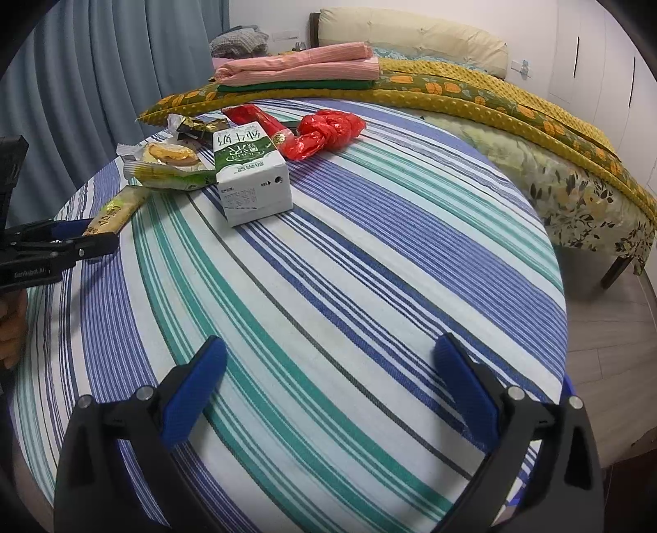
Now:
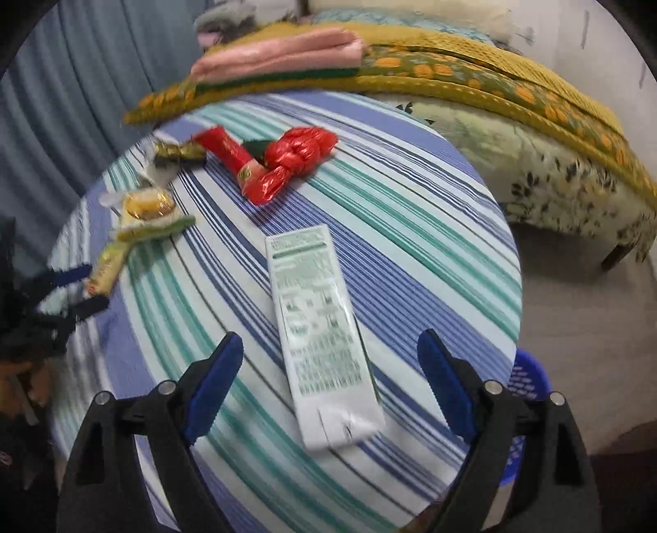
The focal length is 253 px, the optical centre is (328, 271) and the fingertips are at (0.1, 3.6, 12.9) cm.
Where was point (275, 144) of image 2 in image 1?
[310, 117]
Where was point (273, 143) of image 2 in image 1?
[308, 116]
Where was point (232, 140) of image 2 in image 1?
[265, 113]
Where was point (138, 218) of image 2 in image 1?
[161, 161]
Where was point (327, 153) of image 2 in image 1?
[356, 136]
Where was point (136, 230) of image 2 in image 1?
[157, 170]
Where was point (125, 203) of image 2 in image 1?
[148, 148]
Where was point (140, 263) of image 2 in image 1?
[148, 217]
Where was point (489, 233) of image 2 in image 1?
[515, 205]
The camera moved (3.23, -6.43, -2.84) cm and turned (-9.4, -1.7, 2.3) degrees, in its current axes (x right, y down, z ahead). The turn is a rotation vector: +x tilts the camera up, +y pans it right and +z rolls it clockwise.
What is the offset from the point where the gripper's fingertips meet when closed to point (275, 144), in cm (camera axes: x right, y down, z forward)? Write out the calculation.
Match in image 1: (310, 117)
Lens distortion: too large to triangulate
Depth ≈ 21.9 cm
Right of the camera ≈ -5.1 cm
Down from the camera ≈ -12.2 cm
Offset = (right, down, depth) - fingertips = (-5.1, -12.2, 21.9) - (0.1, 3.6, 12.9) = (-5.2, -15.8, 9.0) cm
Would closing now pinch that exact spot? no
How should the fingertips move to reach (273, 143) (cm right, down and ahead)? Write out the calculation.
Match in image 1: (308, 116)
Lens distortion: too large to triangulate
Depth ≈ 22.0 cm
Right of the camera ≈ -5.3 cm
Down from the camera ≈ -12.4 cm
Offset = (right, down, depth) - fingertips = (-5.3, -12.4, 22.0) - (0.1, 3.6, 12.9) = (-5.4, -16.0, 9.1) cm
Would closing now pinch that exact spot? no
